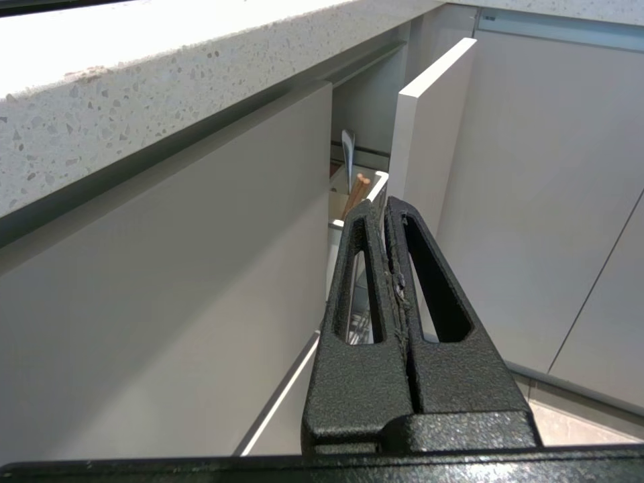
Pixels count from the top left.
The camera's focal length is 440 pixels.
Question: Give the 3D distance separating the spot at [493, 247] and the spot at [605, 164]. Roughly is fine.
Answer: 25 centimetres.

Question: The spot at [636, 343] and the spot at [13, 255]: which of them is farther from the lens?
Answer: The spot at [636, 343].

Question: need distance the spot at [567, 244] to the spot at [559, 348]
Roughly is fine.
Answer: 26 centimetres.

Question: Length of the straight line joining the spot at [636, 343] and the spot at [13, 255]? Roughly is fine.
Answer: 97 centimetres.

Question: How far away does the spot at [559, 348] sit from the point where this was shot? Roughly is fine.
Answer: 89 centimetres.

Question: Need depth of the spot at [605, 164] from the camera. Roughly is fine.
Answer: 66 centimetres.

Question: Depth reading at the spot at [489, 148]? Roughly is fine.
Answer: 73 centimetres.

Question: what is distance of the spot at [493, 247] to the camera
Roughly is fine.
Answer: 84 centimetres.

